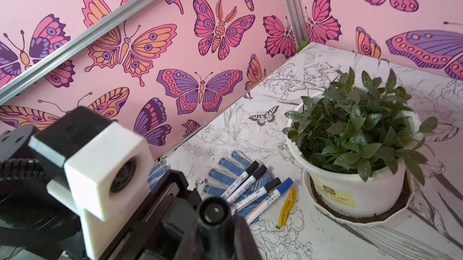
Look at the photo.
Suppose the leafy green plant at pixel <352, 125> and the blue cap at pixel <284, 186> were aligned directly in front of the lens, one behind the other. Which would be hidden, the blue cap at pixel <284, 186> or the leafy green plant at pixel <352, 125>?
The blue cap
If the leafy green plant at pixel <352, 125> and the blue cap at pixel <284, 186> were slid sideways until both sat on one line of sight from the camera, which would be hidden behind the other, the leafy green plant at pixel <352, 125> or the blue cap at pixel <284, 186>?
The blue cap
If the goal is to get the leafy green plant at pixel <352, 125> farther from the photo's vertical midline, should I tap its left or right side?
Left
